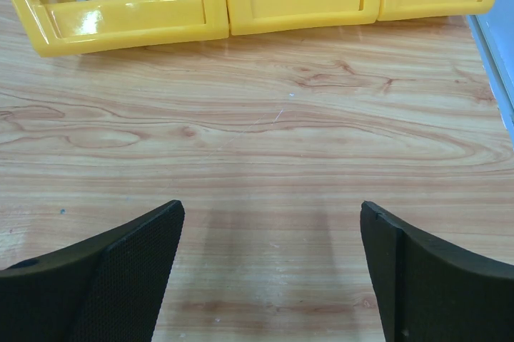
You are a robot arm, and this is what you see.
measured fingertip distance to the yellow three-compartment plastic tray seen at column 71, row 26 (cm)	16.8
